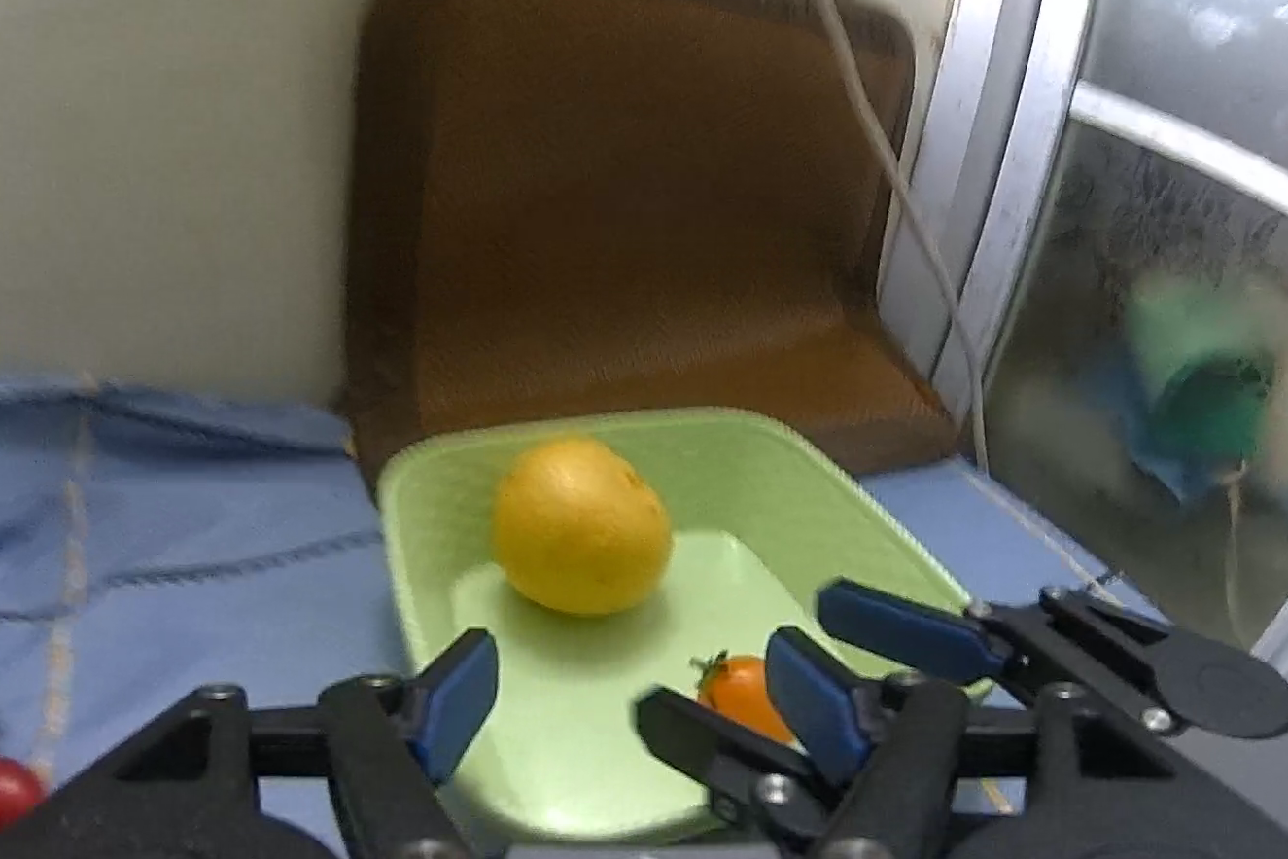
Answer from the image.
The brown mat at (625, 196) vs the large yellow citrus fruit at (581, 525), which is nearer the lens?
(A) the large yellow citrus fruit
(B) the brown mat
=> (A)
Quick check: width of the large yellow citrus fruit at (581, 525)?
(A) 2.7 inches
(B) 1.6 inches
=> (A)
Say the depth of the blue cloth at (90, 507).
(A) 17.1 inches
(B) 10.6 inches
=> (B)
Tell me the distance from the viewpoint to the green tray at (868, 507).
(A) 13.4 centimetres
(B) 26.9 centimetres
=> (B)
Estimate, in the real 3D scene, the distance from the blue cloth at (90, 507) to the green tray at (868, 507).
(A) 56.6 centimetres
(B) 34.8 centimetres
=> (B)
